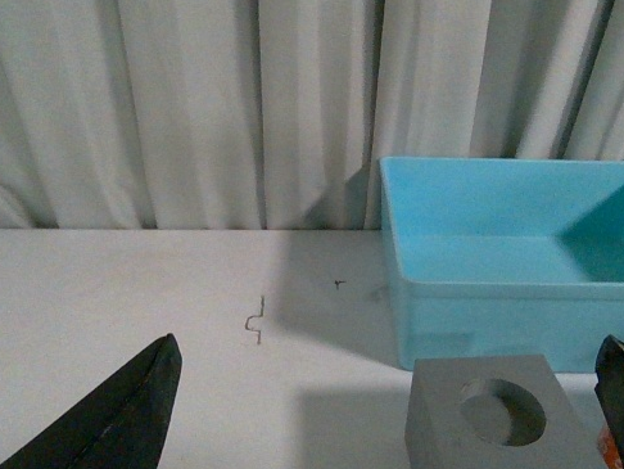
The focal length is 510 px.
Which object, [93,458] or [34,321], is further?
[34,321]

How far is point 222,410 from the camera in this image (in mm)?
407

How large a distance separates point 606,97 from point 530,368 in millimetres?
355

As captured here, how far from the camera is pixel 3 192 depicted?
0.62 m

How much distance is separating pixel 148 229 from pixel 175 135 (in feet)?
0.46

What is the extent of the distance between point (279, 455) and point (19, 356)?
0.26 meters

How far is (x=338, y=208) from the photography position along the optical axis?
2.034 ft

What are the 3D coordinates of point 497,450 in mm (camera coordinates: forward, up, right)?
(279, -120, 103)

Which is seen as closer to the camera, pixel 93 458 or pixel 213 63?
pixel 93 458

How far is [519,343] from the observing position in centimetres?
40.9

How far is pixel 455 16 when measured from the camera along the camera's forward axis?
0.48m

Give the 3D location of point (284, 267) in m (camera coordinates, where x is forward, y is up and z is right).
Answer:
(0.570, -0.037, -0.030)

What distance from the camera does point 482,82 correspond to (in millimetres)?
539

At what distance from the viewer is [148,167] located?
587 mm

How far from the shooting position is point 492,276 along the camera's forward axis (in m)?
0.55

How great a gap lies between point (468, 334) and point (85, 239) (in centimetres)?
45.8

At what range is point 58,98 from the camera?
53.6 centimetres

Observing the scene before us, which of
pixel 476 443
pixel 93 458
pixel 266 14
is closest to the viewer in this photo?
pixel 93 458

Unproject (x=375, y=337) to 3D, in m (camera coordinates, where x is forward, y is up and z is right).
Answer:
(0.475, -0.095, 0.059)

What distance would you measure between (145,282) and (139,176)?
0.439 feet

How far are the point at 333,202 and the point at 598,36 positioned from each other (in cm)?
33.4

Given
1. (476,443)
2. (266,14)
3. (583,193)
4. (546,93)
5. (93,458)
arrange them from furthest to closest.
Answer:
1. (583,193)
2. (546,93)
3. (266,14)
4. (476,443)
5. (93,458)

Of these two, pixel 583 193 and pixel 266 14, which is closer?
pixel 266 14
